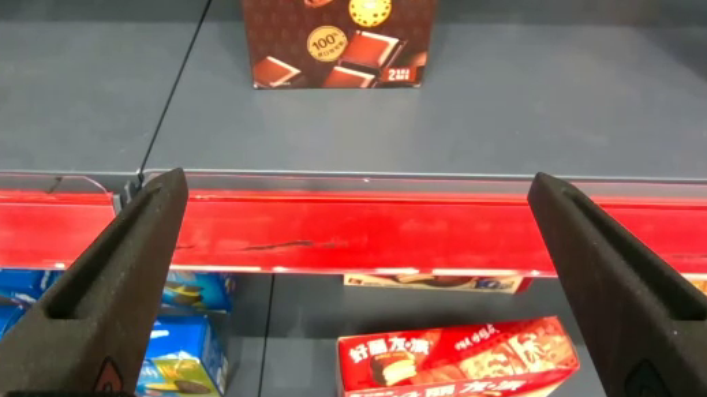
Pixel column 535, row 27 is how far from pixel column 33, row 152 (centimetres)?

38.1 centimeters

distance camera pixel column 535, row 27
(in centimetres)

37.1 centimeters

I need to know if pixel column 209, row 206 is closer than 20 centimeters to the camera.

no

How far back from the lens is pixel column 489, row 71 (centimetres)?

33.5 centimeters

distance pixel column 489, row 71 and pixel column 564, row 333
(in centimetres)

31.6 centimeters

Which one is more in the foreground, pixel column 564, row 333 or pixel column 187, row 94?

pixel column 187, row 94

